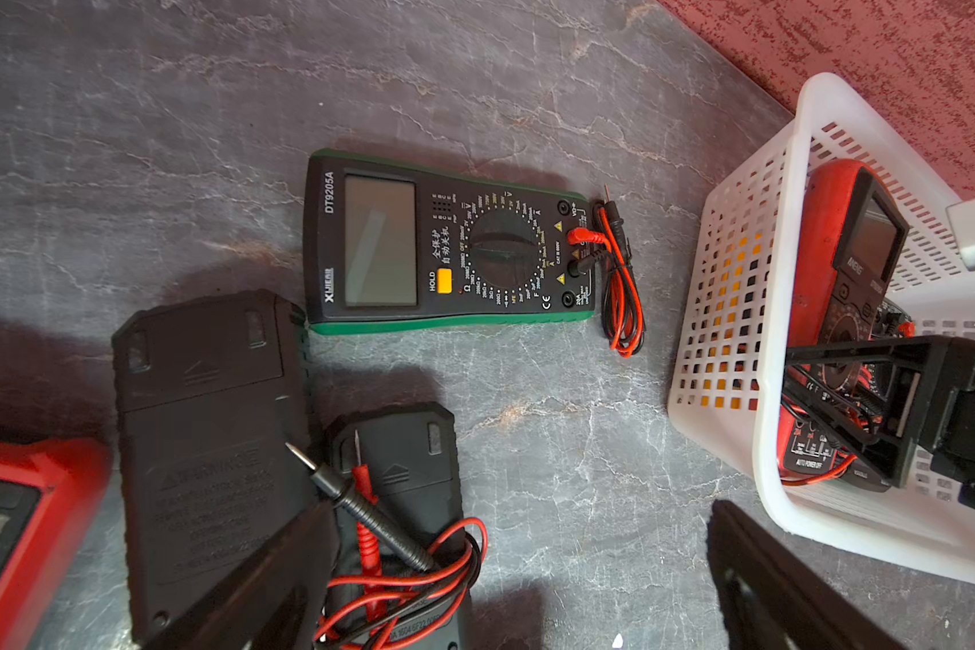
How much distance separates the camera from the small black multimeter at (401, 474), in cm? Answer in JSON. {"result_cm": 18.4}
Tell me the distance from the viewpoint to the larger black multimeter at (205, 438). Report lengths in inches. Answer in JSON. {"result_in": 5.8}
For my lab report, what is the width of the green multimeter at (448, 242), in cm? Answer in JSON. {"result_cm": 7.8}
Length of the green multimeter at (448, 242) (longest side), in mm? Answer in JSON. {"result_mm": 150}
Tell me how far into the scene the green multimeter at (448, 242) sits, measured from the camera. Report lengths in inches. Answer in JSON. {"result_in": 8.4}
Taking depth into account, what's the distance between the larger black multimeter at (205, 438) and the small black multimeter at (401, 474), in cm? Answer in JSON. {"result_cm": 7.9}
